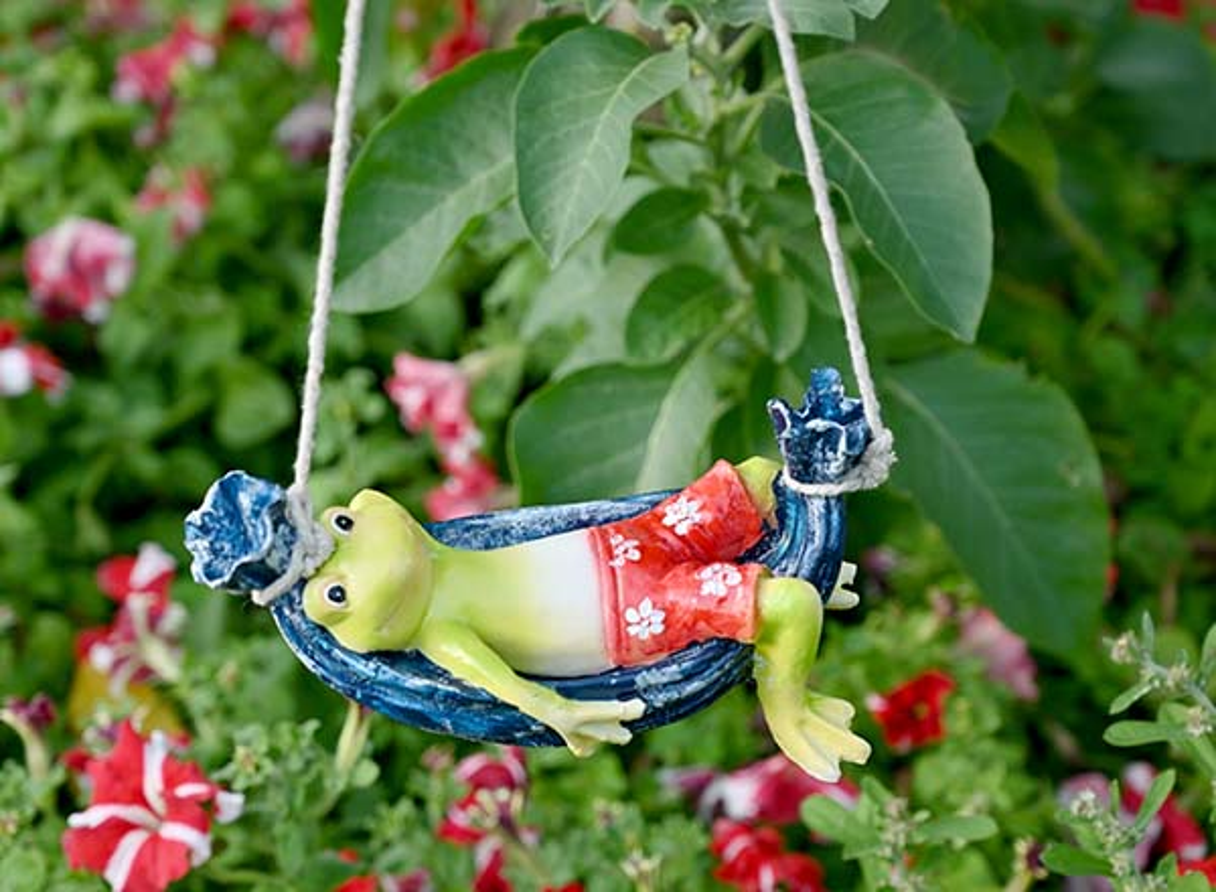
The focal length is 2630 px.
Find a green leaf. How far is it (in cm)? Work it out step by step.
Pixel: (1006, 489)
Opposite edges: (933, 359), (1087, 643)
Apparent size = √((1087 - 933)² + (643 - 359)²) = 323 px
Real size ≈ 9.8 cm
Distance = focal length · real size / apparent size = 2630 · 9.8 / 323 = 79.8 cm
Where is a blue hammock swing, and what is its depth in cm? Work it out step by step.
Pixel: (467, 710)
Opposite edges: (205, 582), (844, 534)
Apparent size = √((844 - 205)² + (582 - 534)²) = 641 px
Real size ≈ 14.2 cm
Distance = focal length · real size / apparent size = 2630 · 14.2 / 641 = 58.3 cm
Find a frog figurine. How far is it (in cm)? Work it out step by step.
Pixel: (600, 588)
Opposite edges: (199, 576), (850, 576)
Apparent size = 850 - 199 = 651 px
Real size ≈ 14.5 cm
Distance = focal length · real size / apparent size = 2630 · 14.5 / 651 = 58.6 cm
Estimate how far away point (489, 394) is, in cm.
99.3
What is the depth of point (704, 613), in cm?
58.0
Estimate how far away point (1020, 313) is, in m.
1.07
